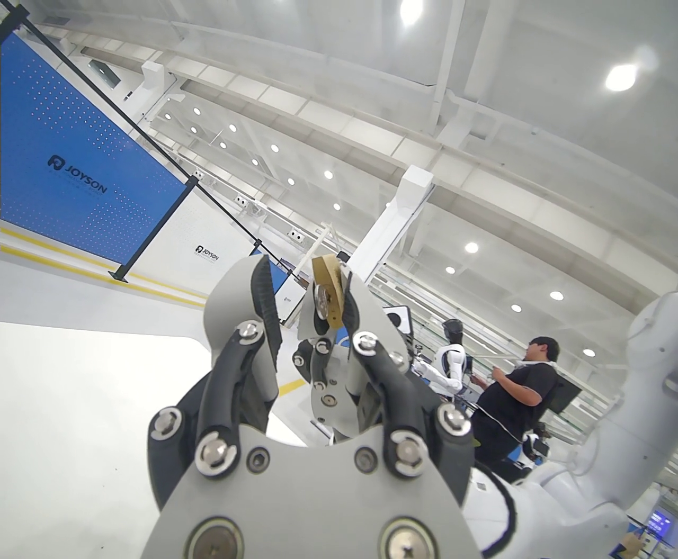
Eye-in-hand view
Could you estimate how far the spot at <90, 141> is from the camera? 1.551 metres
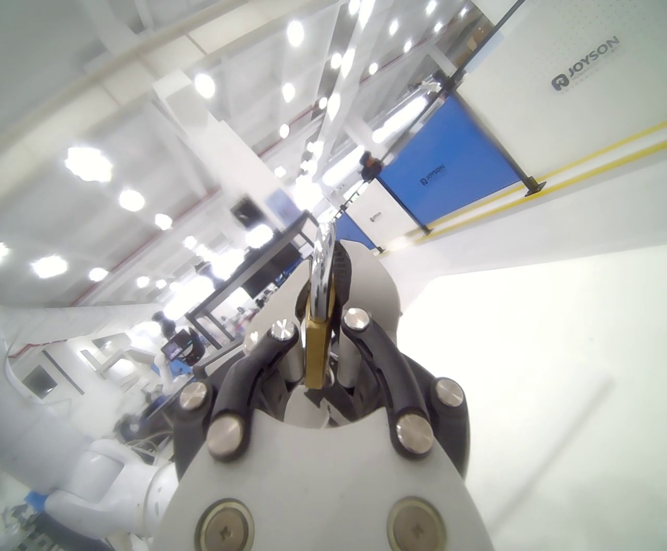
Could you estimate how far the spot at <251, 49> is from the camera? 2.696 metres
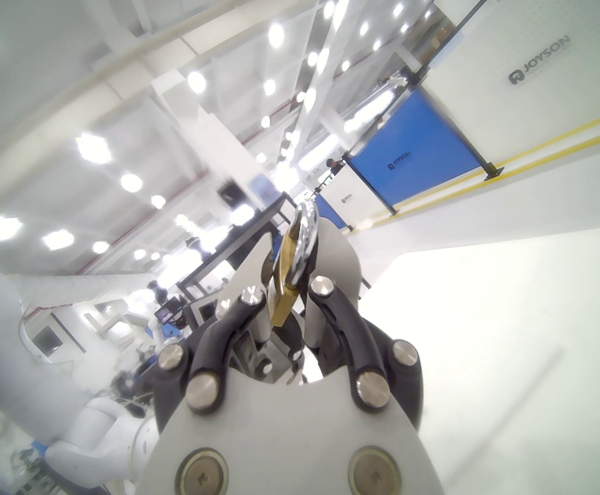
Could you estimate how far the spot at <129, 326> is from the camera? 5.012 metres
